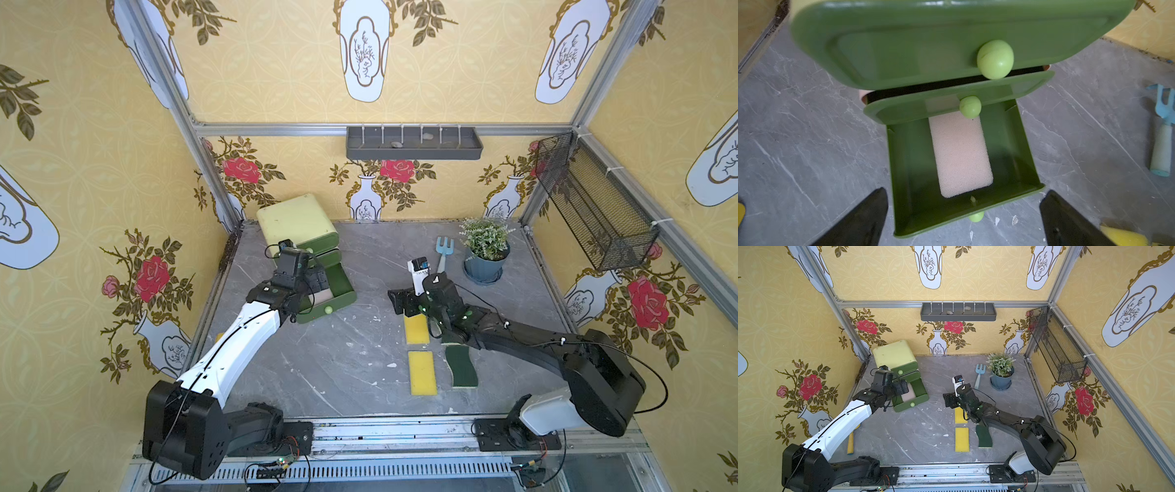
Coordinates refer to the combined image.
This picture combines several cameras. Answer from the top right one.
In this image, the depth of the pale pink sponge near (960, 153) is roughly 217 mm.
